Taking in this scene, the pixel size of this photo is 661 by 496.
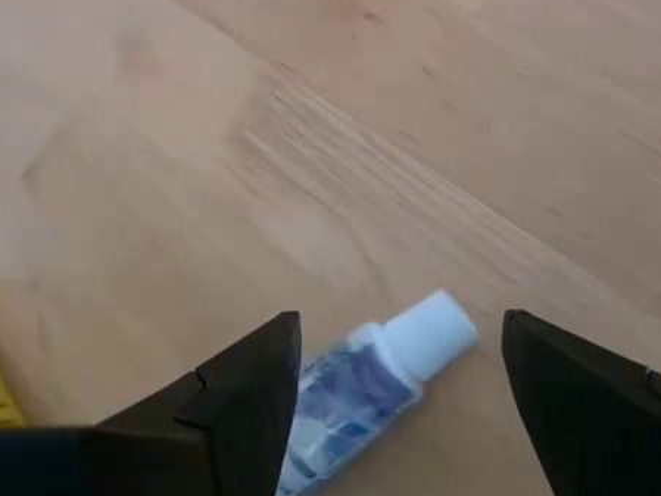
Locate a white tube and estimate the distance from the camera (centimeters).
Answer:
(374, 386), 11.1 centimeters

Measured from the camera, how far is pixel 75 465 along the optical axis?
0.119 ft

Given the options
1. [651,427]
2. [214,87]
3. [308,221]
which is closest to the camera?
[651,427]

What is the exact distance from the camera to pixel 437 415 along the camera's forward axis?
12.3 cm

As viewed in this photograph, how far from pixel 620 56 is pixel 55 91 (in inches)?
7.78

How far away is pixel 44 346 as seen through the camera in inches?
6.67

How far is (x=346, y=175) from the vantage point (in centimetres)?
14.3

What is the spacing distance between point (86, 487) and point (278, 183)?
0.394ft

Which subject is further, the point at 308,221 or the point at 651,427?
the point at 308,221

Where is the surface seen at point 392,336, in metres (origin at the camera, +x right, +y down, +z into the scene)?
(0.015, 0.021, 0.114)

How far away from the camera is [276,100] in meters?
0.157

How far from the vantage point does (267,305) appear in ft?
0.474

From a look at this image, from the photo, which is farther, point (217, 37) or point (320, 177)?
point (217, 37)

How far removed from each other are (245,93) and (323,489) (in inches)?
4.90

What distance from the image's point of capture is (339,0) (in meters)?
0.156

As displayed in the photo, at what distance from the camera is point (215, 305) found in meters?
0.150

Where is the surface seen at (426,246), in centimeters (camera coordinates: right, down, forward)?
(2.7, 0.0, 13.2)

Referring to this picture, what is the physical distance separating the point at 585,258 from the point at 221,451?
9.9cm
